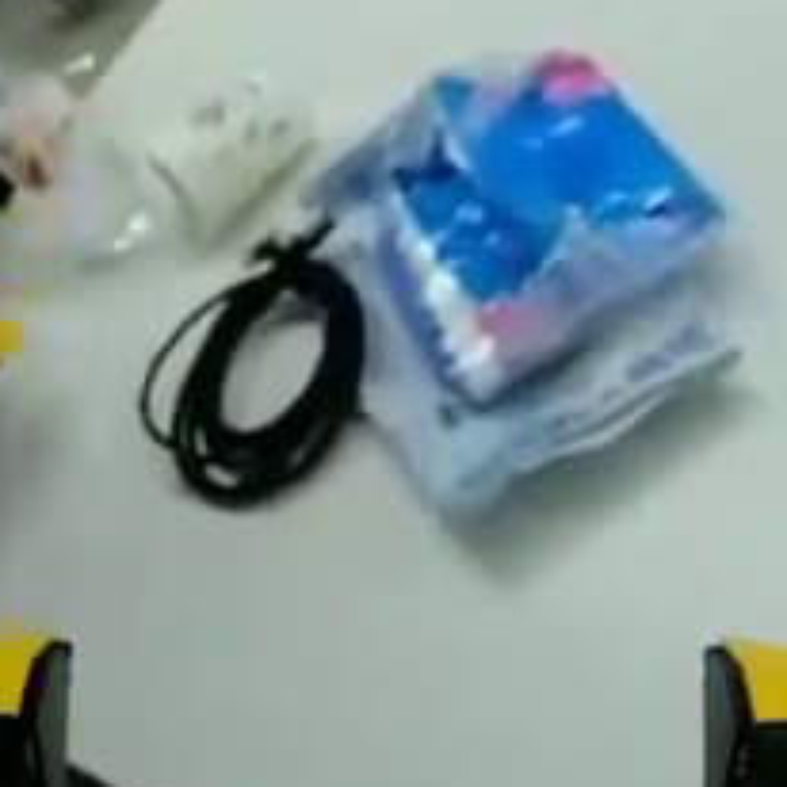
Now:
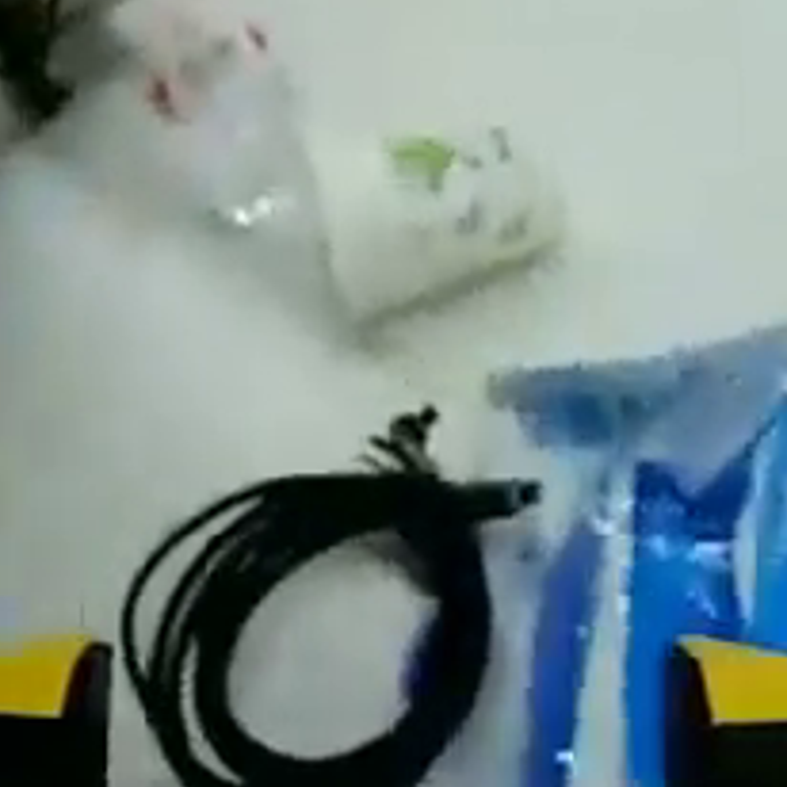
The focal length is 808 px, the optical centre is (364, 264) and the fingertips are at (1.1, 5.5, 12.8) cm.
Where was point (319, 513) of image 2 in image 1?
[243, 307]
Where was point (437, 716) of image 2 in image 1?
[345, 352]
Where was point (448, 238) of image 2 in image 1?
[242, 148]
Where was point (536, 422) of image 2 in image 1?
[334, 201]
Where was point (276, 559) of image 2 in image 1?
[229, 339]
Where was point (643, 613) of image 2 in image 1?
[436, 234]
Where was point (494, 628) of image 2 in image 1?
[362, 300]
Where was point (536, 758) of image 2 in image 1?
[420, 336]
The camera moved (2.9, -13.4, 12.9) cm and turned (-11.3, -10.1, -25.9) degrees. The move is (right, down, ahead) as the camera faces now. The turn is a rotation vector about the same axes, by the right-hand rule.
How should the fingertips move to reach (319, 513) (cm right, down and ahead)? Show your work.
Same point in image 1: (243, 307)
Lens distortion: small
Corrected for the turn = (243, 307) rotated by (11.3, 10.1, 25.9) degrees = (410, 126)
Shift in y = 126 − 513 = -387 px
Pixels from centre = 126 − 264 = -138 px
Depth = (focal length × move down − pixels from centre × move ahead) / shift = (808 × (-13.4) − (-138) × 12.9) / (-387) = (-10827.2 − (-1780.2)) / (-387) = -9047 / (-387) = 23.4 cm
Right of the camera ≈ -1.4 cm
Down from the camera ≈ 7.5 cm
From the fingertips = (right, down, depth) − fingertips = (-1.4, 7.5, 23.4) − (1.1, 5.5, 12.8) = (-2.5, 2.0, 10.6) cm
Is that point where the fingertips would close? no
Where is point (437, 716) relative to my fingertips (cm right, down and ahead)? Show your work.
Same point in image 1: (345, 352)
Lens distortion: too large to triangulate
Depth by eye ≈ 17.5 cm
Right of the camera ≈ 1.8 cm
Down from the camera ≈ 11.1 cm
From the fingertips = (right, down, depth) − fingertips = (1.8, 11.1, 17.5) − (1.1, 5.5, 12.8) = (0.7, 5.6, 4.7) cm
Is that point where the fingertips would close? no
